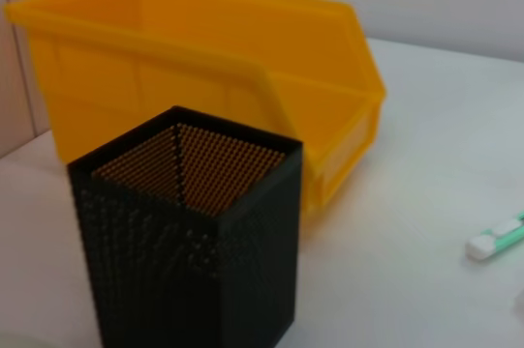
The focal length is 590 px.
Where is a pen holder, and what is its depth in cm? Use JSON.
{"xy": [194, 285], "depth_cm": 23.1}
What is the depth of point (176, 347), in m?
0.256
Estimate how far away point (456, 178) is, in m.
0.460
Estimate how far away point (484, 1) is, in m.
0.694
